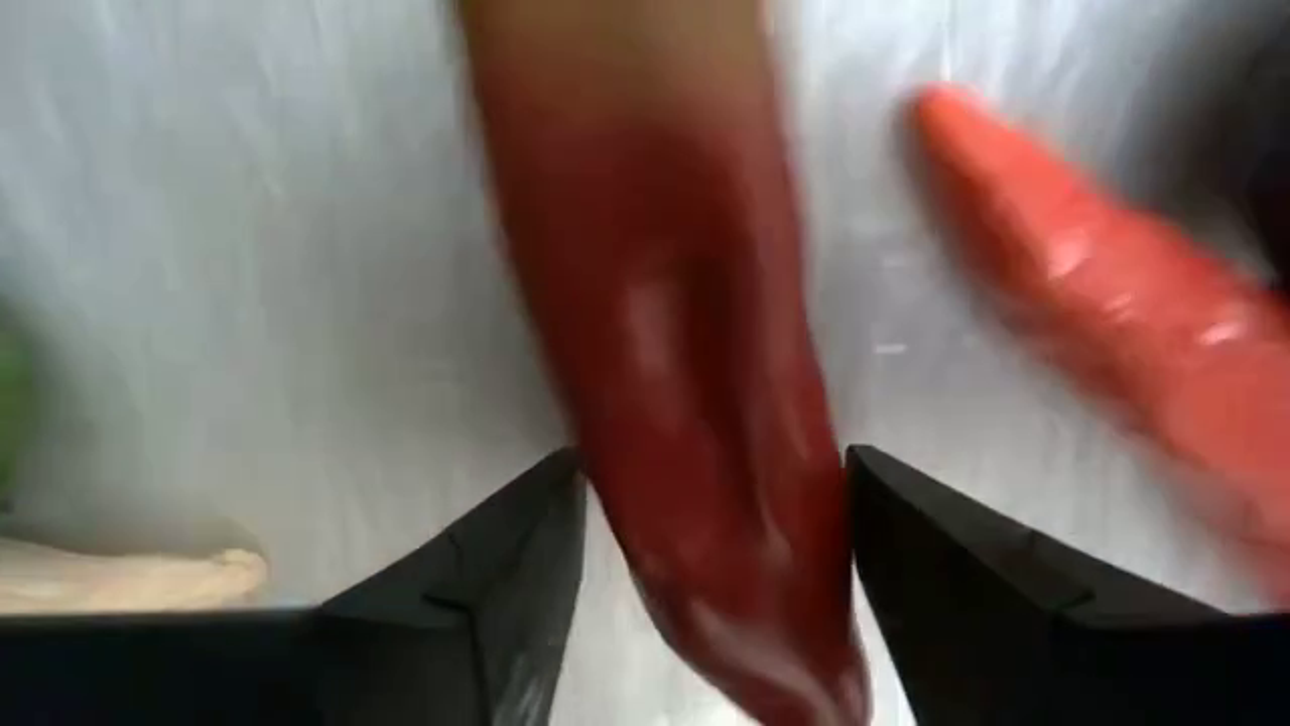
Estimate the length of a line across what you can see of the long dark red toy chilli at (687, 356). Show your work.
Actual span: about 4.1 cm
Opposite edges: (556, 380), (808, 335)
Span in the image = sqrt((808 - 556)^2 + (380 - 335)^2) = 256 px
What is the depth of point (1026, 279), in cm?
11.2
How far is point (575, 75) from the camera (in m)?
0.092
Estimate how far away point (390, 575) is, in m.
0.065
